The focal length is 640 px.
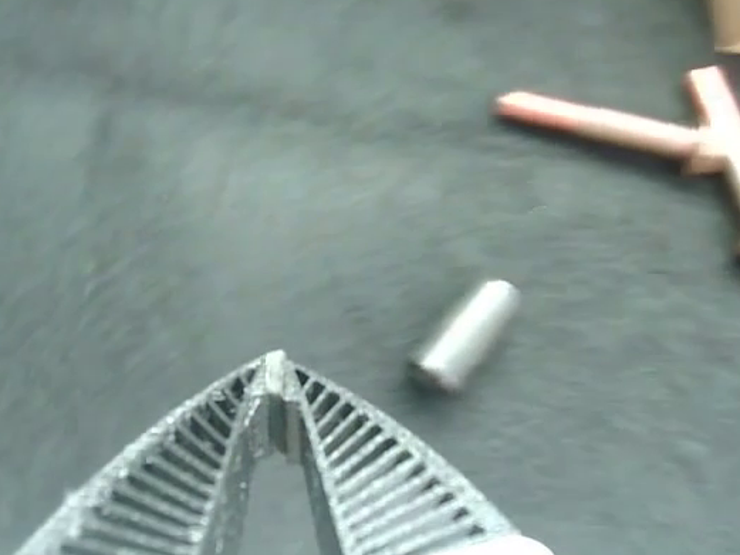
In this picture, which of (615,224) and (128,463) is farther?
(615,224)

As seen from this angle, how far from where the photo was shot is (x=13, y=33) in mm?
215

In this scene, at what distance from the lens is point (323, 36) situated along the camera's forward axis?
228 mm

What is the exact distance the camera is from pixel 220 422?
108 millimetres

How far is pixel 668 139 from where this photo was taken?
22.9 centimetres

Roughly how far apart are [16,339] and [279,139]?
0.337ft

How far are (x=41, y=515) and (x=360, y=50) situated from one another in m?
0.178

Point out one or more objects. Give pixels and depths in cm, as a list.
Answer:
- loose sleeve (466,335): 20.0 cm

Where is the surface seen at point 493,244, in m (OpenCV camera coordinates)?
(0.040, -0.011, 0.213)

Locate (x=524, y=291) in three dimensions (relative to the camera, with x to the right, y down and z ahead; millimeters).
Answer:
(50, 5, 210)

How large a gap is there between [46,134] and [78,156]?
0.013 metres

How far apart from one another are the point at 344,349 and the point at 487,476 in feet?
0.186

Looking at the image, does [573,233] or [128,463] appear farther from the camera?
[573,233]

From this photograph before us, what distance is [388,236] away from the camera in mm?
210

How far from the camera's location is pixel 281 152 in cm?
21.5

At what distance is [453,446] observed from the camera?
0.194 metres

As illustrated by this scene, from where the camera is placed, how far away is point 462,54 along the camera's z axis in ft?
0.760
